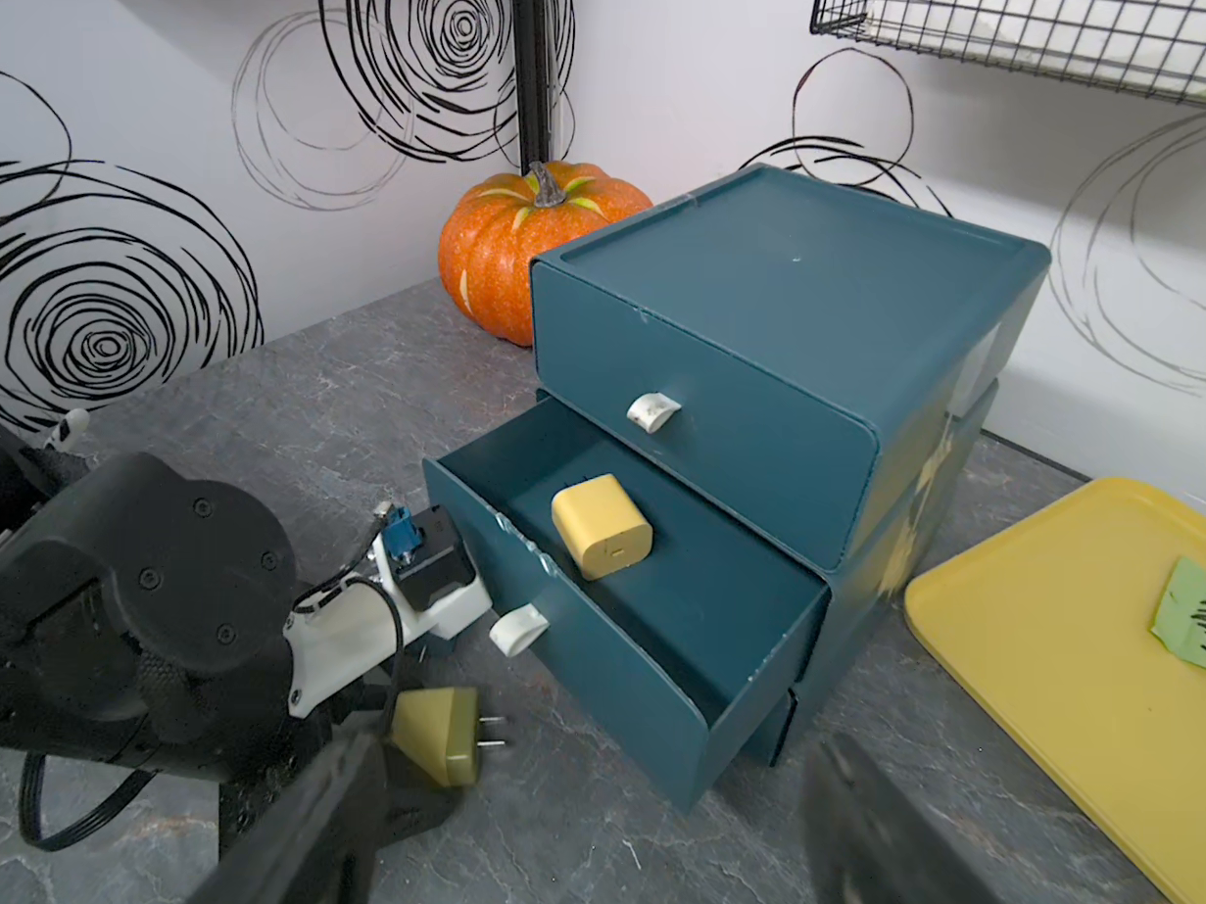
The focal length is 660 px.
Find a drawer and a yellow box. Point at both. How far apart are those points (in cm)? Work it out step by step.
Drawer: pixel (816, 311), depth ≈ 29.5 cm
Yellow box: pixel (601, 524), depth ≈ 33.7 cm
Offset across the image ≈ 13.6 cm
Depth offset = 33.7 - 29.5 = 4.2 cm
Distance = √(offset across the image² + depth offset²) = √(13.6² + 4.2²) = 14.2 cm
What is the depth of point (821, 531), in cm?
26.7
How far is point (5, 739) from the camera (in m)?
0.216
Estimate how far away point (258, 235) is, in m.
0.711
